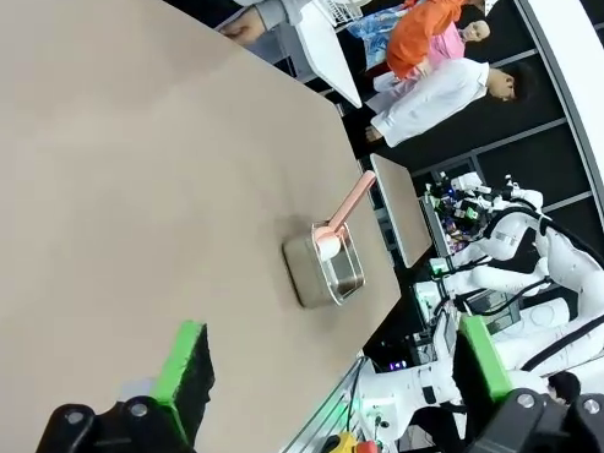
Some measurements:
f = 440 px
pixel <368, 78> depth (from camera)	220.7 centimeters
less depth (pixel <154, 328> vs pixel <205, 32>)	pixel <154, 328>
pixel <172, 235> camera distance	43.3 centimeters
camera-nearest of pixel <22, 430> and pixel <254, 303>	pixel <22, 430>
